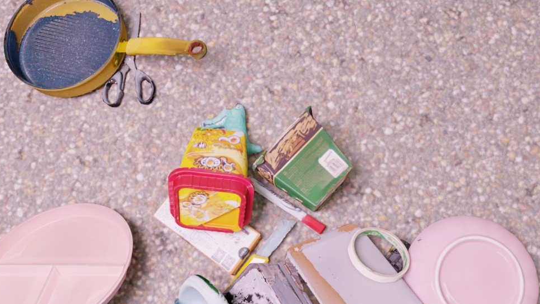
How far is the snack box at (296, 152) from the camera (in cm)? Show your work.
Opposite edges: (311, 108), (253, 168)
True size across the line of sight ≈ 12.2 cm
Apparent size = sqrt((311 - 253)^2 + (168 - 108)^2) = 83 px
Focal length ≈ 510 px
Distance from the camera = focal length * true size / apparent size = 510 * 12.2 / 83 = 75.0 cm
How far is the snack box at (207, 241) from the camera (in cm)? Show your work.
Opposite edges: (168, 198), (248, 256)
True size across the line of sight ≈ 15.0 cm
Apparent size = sqrt((248 - 168)^2 + (256 - 198)^2) = 99 px
Distance from the camera = focal length * true size / apparent size = 510 * 15.0 / 99 = 77.3 cm
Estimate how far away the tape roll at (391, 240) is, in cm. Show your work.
Opposite edges: (348, 256), (409, 256)
True size across the line of sight ≈ 8.4 cm
Apparent size = 409 - 348 = 61 px
Distance from the camera = focal length * true size / apparent size = 510 * 8.4 / 61 = 70.2 cm
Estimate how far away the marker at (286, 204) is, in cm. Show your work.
Opposite edges: (248, 178), (325, 229)
True size across the line of sight ≈ 14.0 cm
Apparent size = sqrt((325 - 248)^2 + (229 - 178)^2) = 92 px
Distance from the camera = focal length * true size / apparent size = 510 * 14.0 / 92 = 77.6 cm
